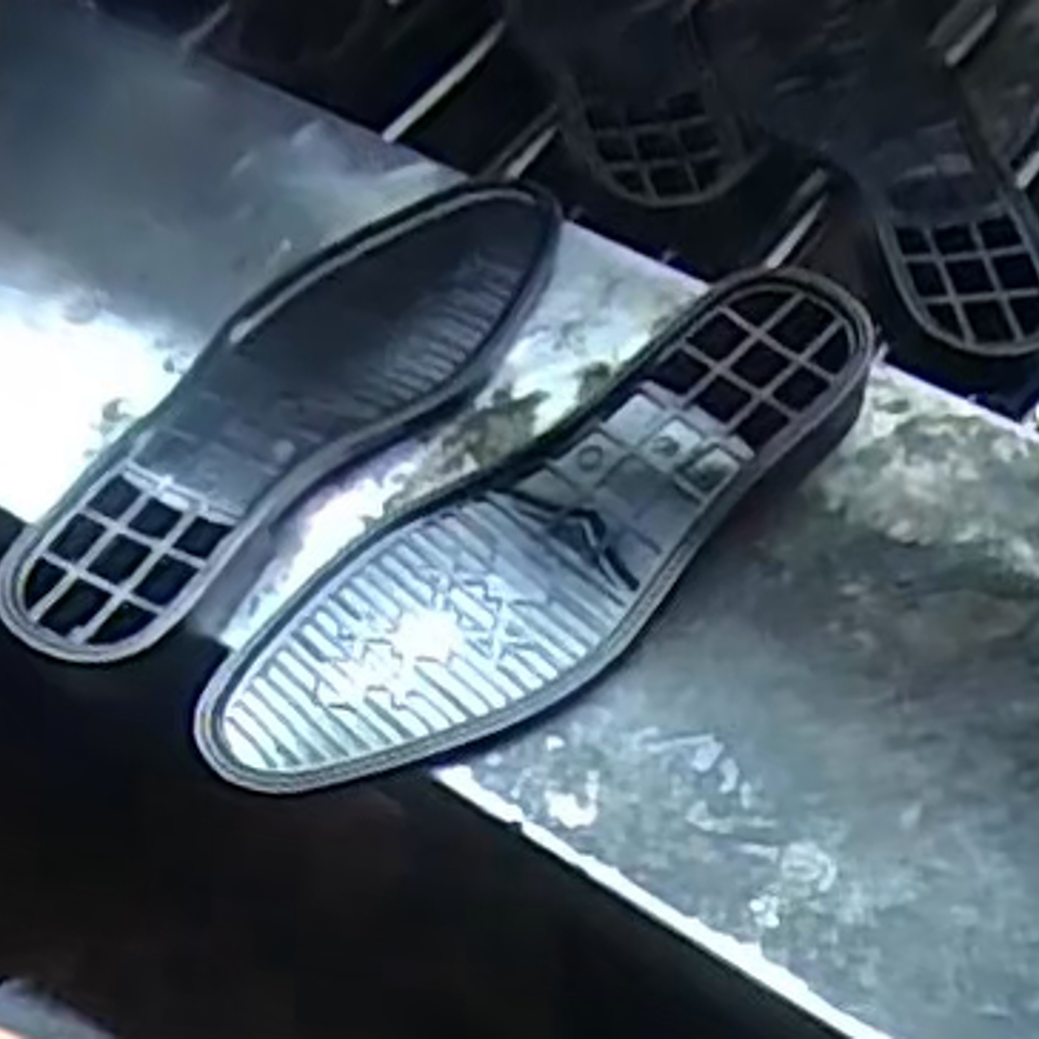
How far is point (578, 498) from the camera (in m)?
0.55
